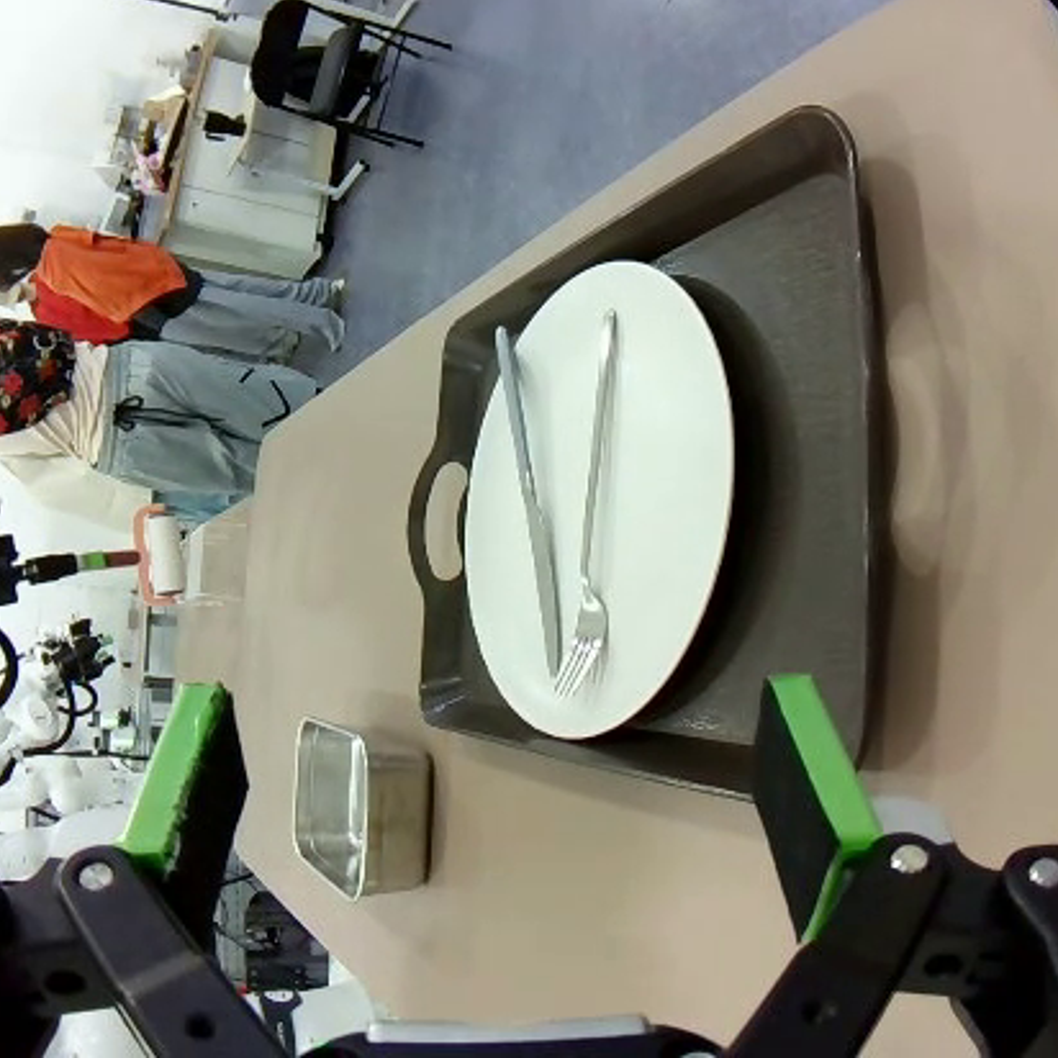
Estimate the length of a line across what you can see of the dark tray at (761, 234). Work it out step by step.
Real size ≈ 29.7 cm
Opposite edges: (645, 201), (645, 774)
Size in pixels = 774 - 201 = 573 px
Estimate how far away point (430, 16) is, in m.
3.72
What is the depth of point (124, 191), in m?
4.37
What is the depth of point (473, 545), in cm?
60.5
